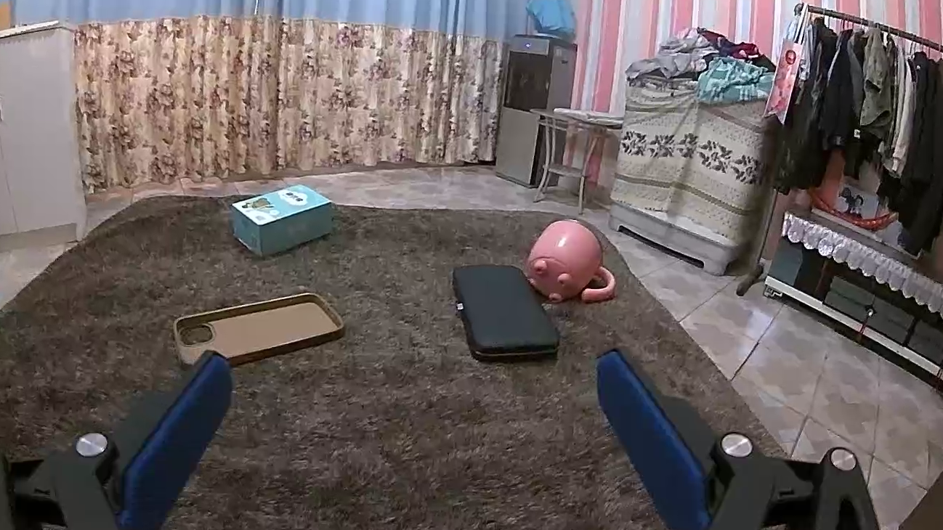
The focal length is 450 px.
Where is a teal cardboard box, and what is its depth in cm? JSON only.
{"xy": [282, 218], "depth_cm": 51.1}
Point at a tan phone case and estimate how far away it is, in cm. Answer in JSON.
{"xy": [258, 329], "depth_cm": 38.0}
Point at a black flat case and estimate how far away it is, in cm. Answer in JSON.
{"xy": [506, 314], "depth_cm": 41.0}
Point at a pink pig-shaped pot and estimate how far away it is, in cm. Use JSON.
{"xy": [567, 267], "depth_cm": 45.2}
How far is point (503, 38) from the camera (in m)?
3.00
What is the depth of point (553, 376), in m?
0.35
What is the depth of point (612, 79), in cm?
261.0
